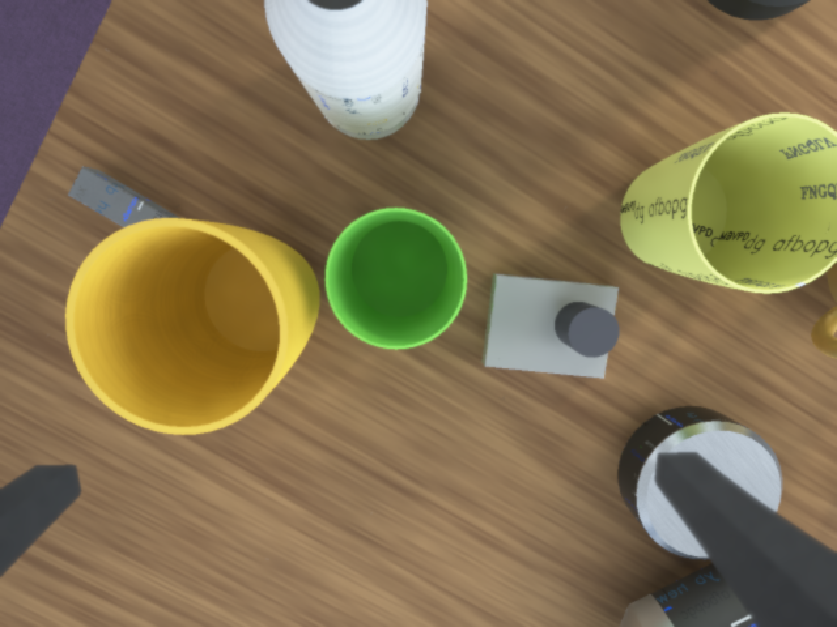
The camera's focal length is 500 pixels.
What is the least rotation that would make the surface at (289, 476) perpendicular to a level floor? 90°
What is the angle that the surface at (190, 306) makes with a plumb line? 7°
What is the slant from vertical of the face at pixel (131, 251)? 1°
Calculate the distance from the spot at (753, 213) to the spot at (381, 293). 21.1 cm
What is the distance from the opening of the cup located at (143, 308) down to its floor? 10.6 cm
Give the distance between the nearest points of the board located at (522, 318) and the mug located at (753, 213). 2.2 cm
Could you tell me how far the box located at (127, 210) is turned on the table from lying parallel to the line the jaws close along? 32°
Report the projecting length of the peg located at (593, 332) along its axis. 2.6 cm
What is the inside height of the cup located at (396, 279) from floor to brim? 7.9 cm
